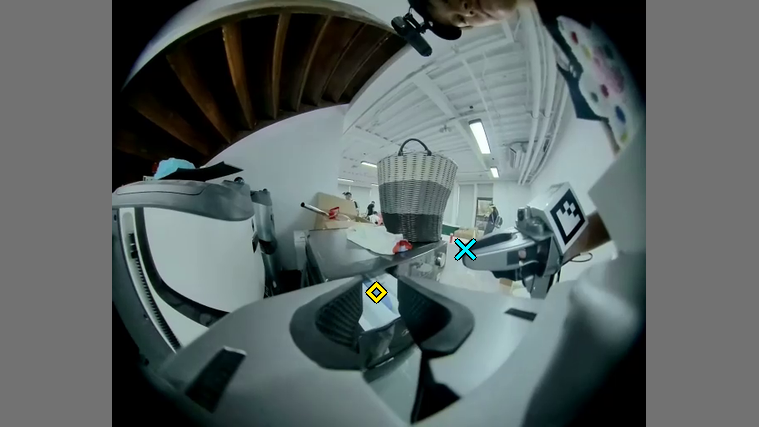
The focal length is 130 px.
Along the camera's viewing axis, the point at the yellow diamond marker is 11.7 inches out.
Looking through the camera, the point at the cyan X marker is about 6.7 inches away.
